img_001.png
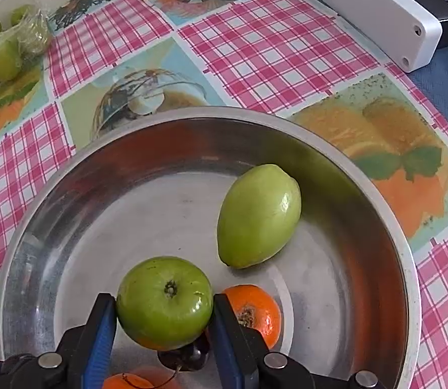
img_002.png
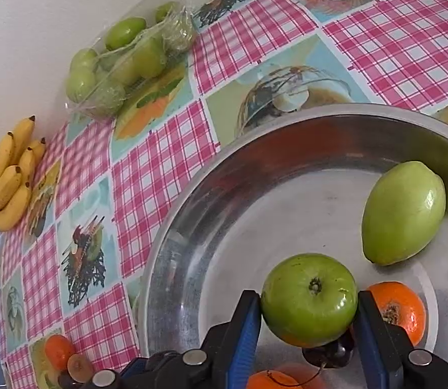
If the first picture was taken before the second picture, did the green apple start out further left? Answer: yes
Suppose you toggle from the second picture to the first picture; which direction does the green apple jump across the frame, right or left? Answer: left
